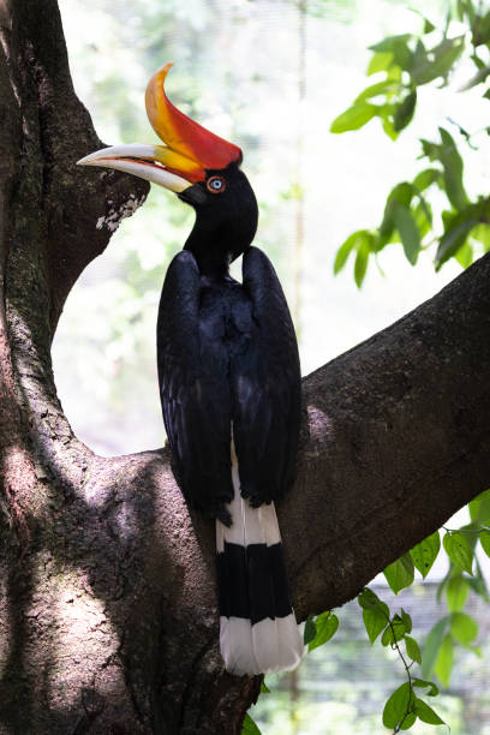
Camera-to-rhinoceros hornbill range?
1: 3.1 metres
2: 8.2 metres
3: 1.9 metres
4: 5.1 metres
-> 3
Say the depth of pixel (290, 402).
1: 4.9 metres
2: 1.9 metres
3: 3.0 metres
-> 2
In this picture, how far from the camera is pixel (183, 299)?
1: 2.0 metres
2: 1.0 metres
3: 4.2 metres
-> 1
How far does pixel (389, 488) lie from the point of view of this shot?
1: 12.3 metres
2: 1.9 metres
3: 3.5 metres
4: 6.6 metres
-> 2
So how far is the rhinoceros hornbill @ (223, 376) from pixel (47, 602)?
1: 0.1 metres
2: 0.3 metres
3: 0.2 metres
4: 0.4 metres
-> 4
How far away does pixel (47, 602) sit from the point where this was shot?
1: 0.8 metres
2: 1.7 metres
-> 2
How far is pixel (389, 488) away from pixel (290, 402)? Roughly is fine.
-> 0.2 metres
